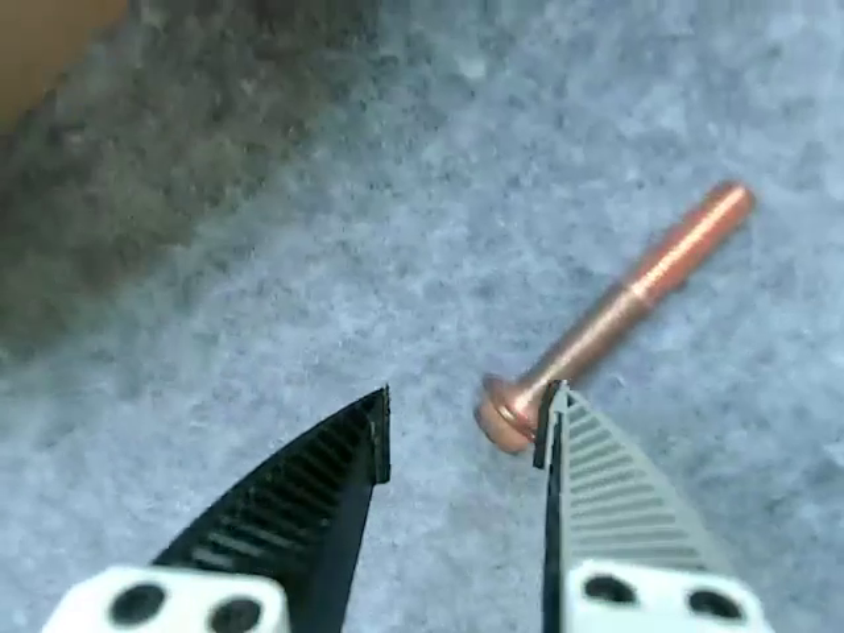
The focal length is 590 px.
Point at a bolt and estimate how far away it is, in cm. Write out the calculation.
Position in the image: (613, 310)
Edges: (485, 434), (729, 181)
Size in pixels = sqrt((729 - 485)^2 + (434 - 181)^2) = 351 px
Physical size ≈ 7.7 cm
Distance from the camera = focal length * physical size / size in pixels = 590 * 7.7 / 351 = 12.9 cm
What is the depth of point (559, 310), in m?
0.14
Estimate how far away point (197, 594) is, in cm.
7.1
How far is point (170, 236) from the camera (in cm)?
13.0
